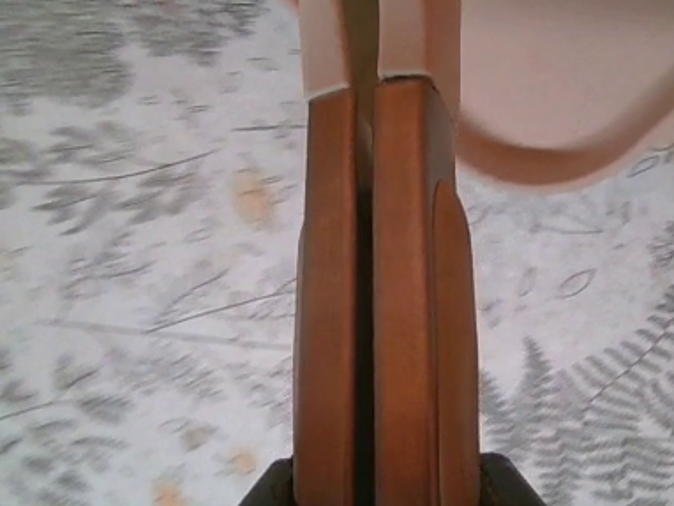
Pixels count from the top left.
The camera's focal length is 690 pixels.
what is distance of the surface at column 450, row 480 to the camera
Measure in centimeters.

around 7.4 centimetres

Depth-wise, which is further back, the flat pink plastic tray near column 581, row 25 or the surface at column 74, row 334?

the surface at column 74, row 334

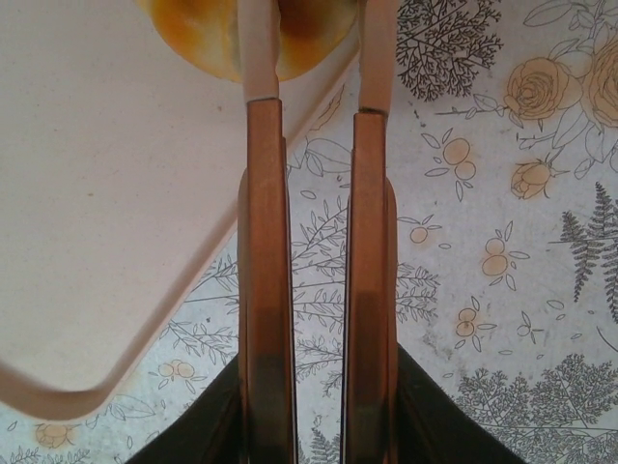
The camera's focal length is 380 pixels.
what is distance of the golden bun near column 202, row 29 to the camera
Measure in centimeters.

around 11.5 centimetres

Depth-wise, which is further back, the surface at column 582, row 427 or the surface at column 139, row 194?

the surface at column 582, row 427

